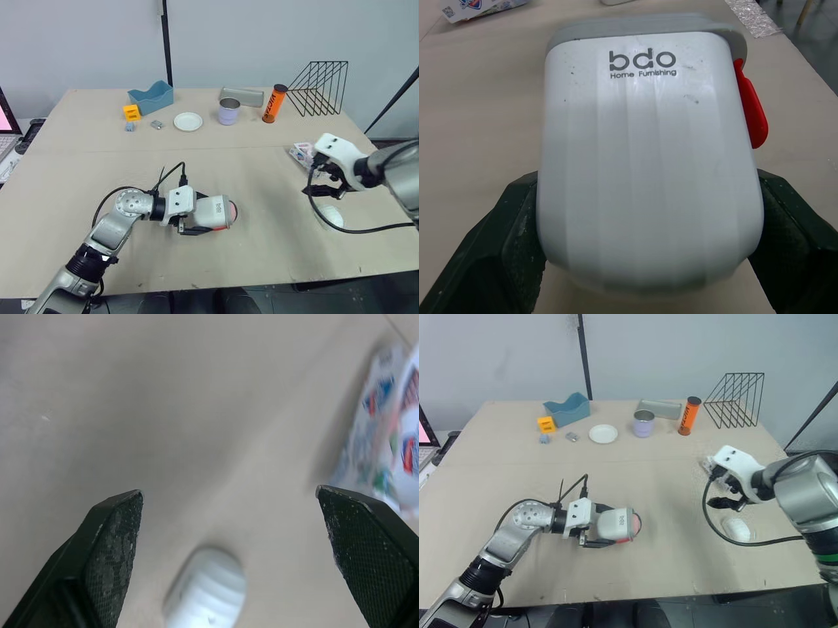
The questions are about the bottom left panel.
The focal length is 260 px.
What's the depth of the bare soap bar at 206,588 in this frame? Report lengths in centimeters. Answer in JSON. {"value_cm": 16.6}
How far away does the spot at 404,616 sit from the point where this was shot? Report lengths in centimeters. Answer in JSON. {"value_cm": 5.9}
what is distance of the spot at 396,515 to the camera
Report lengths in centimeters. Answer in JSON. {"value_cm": 6.9}
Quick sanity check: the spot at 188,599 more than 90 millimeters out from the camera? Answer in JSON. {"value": true}
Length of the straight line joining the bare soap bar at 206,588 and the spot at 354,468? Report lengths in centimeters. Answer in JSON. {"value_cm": 13.3}
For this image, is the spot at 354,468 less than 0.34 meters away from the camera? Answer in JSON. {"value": true}
